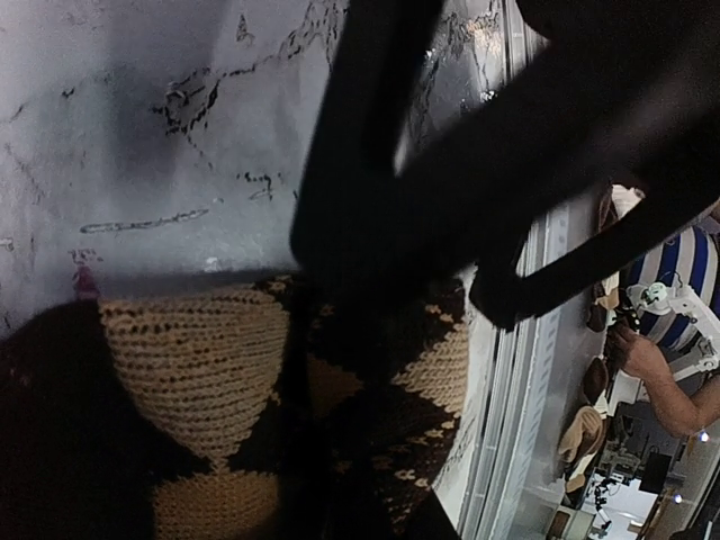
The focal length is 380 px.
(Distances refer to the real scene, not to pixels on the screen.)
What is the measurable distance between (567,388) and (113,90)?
40.4cm

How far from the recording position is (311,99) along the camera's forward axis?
7.5cm

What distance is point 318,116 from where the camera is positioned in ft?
0.25

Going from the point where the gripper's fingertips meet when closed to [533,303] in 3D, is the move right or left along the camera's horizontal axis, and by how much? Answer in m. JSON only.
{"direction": "right", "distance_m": 0.043}

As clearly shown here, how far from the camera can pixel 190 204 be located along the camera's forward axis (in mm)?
60

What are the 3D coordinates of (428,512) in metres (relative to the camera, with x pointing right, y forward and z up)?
(0.012, 0.065, -0.047)

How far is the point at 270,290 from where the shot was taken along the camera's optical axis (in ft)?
0.21

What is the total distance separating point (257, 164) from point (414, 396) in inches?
2.08

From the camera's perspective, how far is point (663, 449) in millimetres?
2366

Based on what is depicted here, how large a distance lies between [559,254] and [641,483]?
364.6cm

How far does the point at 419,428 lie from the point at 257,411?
0.03 meters

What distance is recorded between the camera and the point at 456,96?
11.6 cm

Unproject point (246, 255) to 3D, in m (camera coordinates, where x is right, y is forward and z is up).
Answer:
(-0.023, 0.070, 0.004)

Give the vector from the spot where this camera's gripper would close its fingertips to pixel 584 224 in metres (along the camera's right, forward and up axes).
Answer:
(0.187, 0.198, 0.099)

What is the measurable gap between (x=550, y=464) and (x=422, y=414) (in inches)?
15.97

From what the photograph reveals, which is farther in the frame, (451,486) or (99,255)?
(451,486)

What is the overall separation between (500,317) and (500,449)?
0.15 m

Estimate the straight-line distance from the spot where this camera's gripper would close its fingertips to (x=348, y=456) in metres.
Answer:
0.03

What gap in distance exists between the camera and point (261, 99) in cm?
6.6

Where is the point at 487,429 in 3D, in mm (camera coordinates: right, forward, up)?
(64, 186, -81)

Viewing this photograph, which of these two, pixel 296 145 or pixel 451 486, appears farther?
pixel 451 486

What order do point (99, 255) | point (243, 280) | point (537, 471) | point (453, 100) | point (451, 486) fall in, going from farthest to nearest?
1. point (537, 471)
2. point (451, 486)
3. point (453, 100)
4. point (243, 280)
5. point (99, 255)

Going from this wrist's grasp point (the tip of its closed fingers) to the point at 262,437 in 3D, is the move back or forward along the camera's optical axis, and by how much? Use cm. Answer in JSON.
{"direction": "back", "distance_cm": 3.1}

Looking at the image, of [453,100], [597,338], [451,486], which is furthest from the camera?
[597,338]

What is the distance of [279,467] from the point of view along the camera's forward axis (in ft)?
0.22

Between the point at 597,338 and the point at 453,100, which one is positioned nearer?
the point at 453,100

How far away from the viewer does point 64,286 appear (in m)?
0.05
